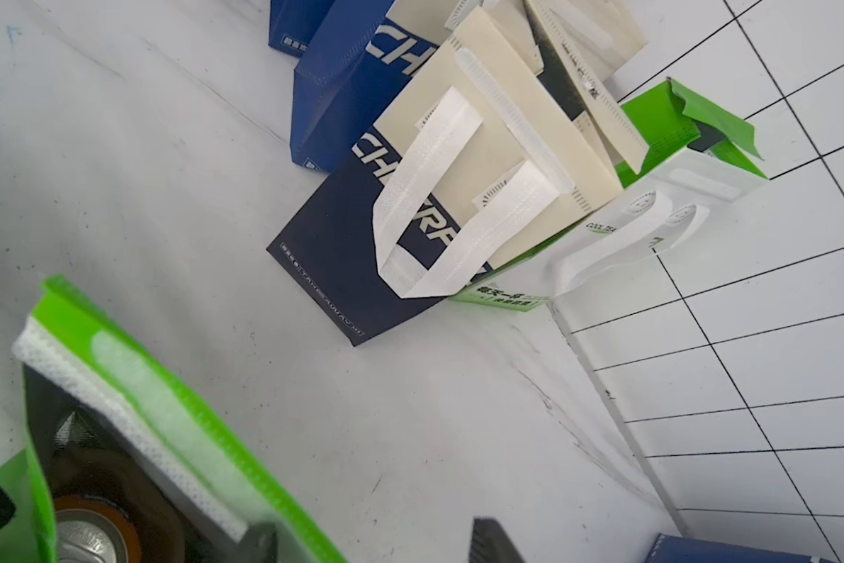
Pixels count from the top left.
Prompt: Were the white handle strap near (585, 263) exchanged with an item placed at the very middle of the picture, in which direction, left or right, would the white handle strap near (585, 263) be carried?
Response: Left.

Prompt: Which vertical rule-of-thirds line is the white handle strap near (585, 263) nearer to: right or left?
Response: Right.

